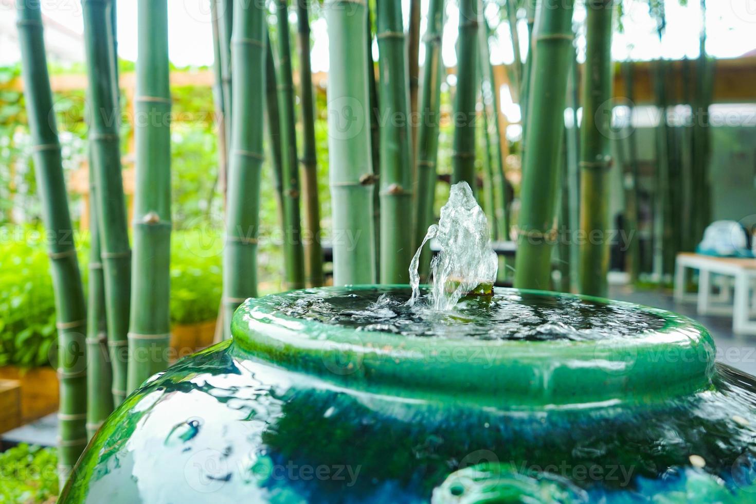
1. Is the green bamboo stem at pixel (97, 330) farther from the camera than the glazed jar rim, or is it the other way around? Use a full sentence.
Comparing the green bamboo stem at pixel (97, 330) with the glazed jar rim, the object at greater depth is the green bamboo stem.
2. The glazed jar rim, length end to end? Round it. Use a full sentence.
In the real world, the longest dimension of the glazed jar rim is about 38cm.
